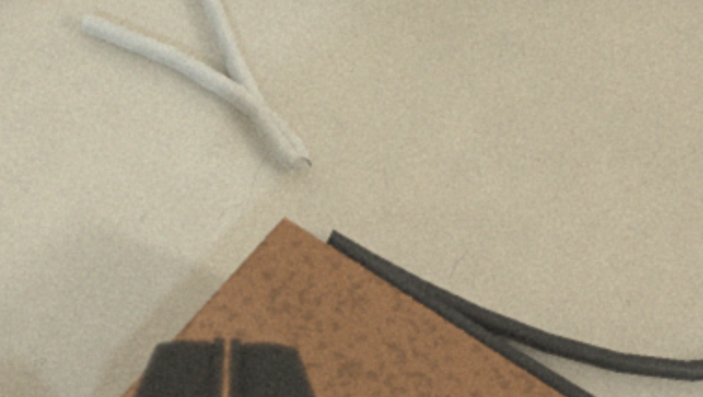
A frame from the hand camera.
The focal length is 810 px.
Compute the depth of point [39, 240] in camera coordinates.
0.201 meters
Compute the depth of point [199, 112] in camera coordinates.
0.242 meters
Compute the depth of point [282, 286] in camera coordinates.
0.170 meters
